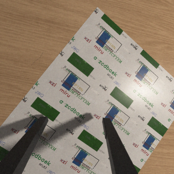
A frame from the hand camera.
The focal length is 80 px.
Tell me if point [62, 69] is beyond 20cm from the camera. Answer: No.
How far would I have to move to get from point [155, 100] to point [12, 53] in a straight line? Tell me briefly. Answer: roughly 22.1cm
Give me the depth of point [155, 100]. Tell me briefly. Answer: About 13.8cm.
So how far away from us is point [12, 53] in this picture? Tell me briefly. Answer: I'd estimate 10.7cm.
What's the camera's distance to point [132, 3]? Tell me briefly. Answer: 12.9cm, roughly.
Depth to point [77, 41], please. Tell me briefly. Answer: It's 11.8cm away.
